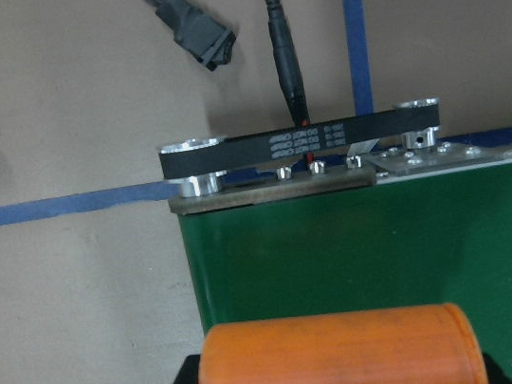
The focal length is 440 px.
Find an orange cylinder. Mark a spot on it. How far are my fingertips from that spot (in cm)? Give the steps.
Where the fingertips would meet: at (334, 366), depth: about 16.0 cm
Orange cylinder: at (340, 368), depth: about 11.2 cm
Forward = object depth - fingertip depth = 11.2 - 16.0 = -4.8 cm
Right of the fingertips: about -0.2 cm
Down from the fingertips: about -1.7 cm
Distance = sqrt(forward^2 + right^2 + down^2) = sqrt((-4.8)^2 + (-0.2)^2 + (-1.7)^2) = 5.1 cm
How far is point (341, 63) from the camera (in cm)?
23.0
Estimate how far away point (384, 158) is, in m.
0.198
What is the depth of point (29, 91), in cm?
22.1
